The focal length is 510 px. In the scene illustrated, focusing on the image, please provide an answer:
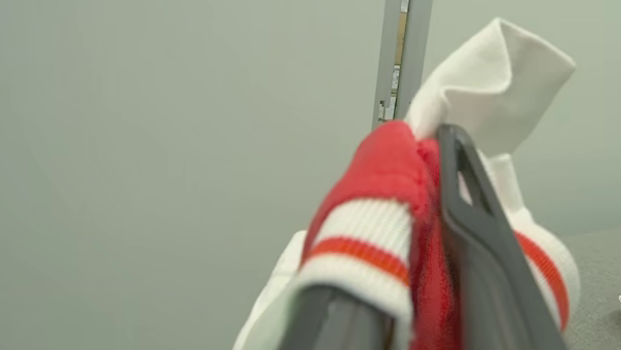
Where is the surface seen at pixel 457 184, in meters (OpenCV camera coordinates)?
(0.025, 0.002, 0.084)

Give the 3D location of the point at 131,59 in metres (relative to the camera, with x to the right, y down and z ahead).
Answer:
(-0.223, -0.148, 0.674)

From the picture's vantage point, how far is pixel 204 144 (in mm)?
747

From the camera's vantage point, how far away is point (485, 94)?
102 millimetres

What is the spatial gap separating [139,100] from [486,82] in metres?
0.649

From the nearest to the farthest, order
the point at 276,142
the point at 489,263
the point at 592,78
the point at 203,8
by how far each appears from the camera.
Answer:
the point at 489,263 → the point at 203,8 → the point at 276,142 → the point at 592,78

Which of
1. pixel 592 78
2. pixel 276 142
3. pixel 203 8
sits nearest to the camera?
pixel 203 8

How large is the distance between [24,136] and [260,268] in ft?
1.228

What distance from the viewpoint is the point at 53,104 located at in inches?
26.14

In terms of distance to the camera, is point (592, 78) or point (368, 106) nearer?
point (368, 106)

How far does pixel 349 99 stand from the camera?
0.800m

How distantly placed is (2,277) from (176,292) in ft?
0.707

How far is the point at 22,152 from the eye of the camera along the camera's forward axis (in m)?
0.673

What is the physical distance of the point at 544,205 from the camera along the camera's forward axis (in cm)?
104.1

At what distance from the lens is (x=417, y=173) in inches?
3.33

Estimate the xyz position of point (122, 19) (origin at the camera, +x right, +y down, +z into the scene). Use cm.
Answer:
(-22.8, -19.4, 65.3)

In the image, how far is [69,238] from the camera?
73.2cm

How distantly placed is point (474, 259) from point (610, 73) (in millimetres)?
1130

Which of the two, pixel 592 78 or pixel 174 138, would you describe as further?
pixel 592 78

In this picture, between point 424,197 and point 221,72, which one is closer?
point 424,197

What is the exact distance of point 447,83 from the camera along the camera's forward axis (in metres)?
0.106

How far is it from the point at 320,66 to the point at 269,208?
234mm
